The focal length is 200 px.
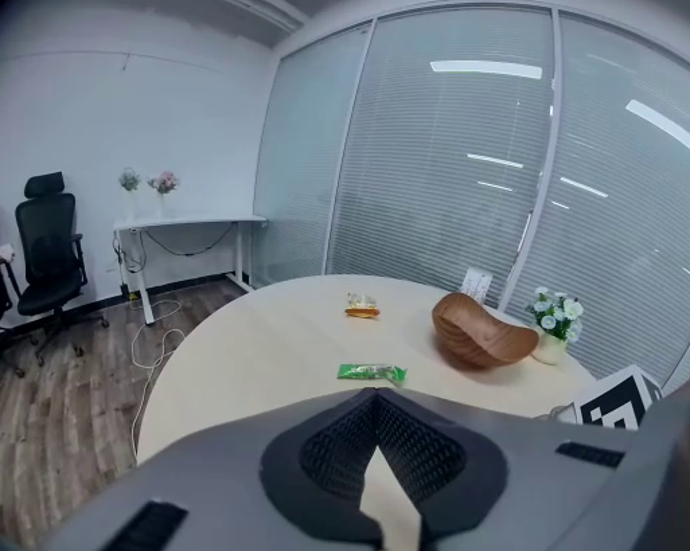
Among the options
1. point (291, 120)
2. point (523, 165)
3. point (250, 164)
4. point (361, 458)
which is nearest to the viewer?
point (361, 458)

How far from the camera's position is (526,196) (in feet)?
2.059

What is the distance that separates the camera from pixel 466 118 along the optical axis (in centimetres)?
72.5

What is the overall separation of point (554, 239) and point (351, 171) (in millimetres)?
1114

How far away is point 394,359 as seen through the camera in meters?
0.346

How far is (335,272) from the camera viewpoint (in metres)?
1.386

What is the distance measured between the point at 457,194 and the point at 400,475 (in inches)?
40.05

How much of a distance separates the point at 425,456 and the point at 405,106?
1.319 m

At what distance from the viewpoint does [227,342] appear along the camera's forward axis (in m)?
0.332

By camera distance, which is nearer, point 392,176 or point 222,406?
point 222,406

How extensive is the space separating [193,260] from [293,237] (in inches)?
42.03

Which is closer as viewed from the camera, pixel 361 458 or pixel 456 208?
pixel 361 458

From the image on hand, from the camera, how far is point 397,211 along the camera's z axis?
3.376 feet

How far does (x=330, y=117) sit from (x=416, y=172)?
0.761 meters

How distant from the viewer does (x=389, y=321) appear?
18.79 inches

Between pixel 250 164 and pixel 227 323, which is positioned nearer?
pixel 227 323

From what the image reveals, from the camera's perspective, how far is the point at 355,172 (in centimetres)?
115.9

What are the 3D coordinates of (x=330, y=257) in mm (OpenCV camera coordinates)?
(-102, -124, 1392)

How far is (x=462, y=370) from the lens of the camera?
32.6 cm

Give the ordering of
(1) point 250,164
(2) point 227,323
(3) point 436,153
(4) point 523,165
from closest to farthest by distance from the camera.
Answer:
(2) point 227,323
(4) point 523,165
(3) point 436,153
(1) point 250,164

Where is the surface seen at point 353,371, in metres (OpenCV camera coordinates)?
(0.010, 0.151, 0.298)

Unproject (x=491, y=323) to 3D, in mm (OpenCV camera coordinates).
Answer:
(367, 117, 422)

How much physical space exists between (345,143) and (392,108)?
1.143 ft
